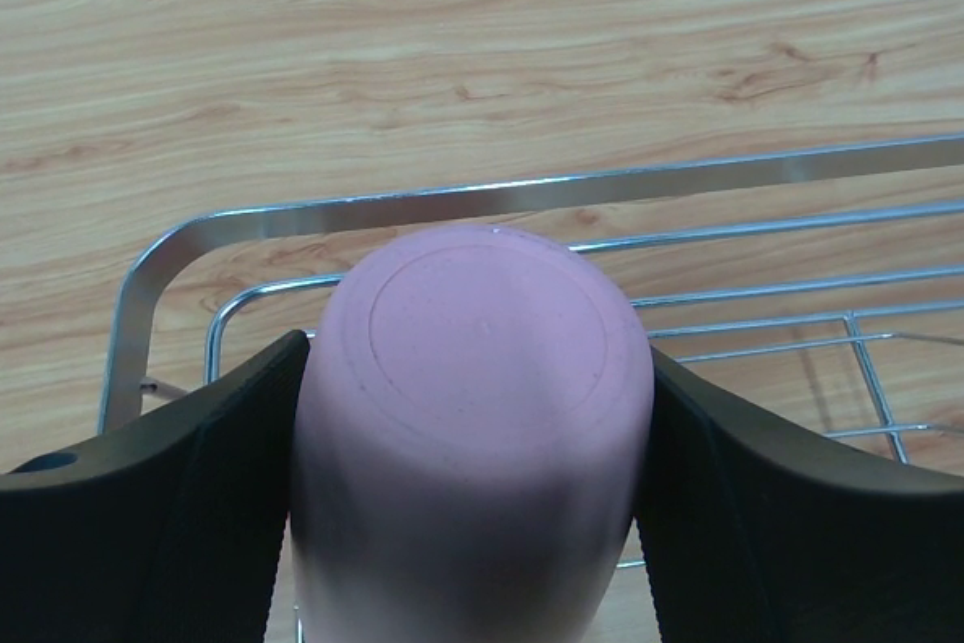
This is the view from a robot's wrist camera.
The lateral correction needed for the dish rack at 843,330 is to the right.
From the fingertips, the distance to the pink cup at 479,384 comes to 6.2 cm.
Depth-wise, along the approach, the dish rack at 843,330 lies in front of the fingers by 6.1 cm.
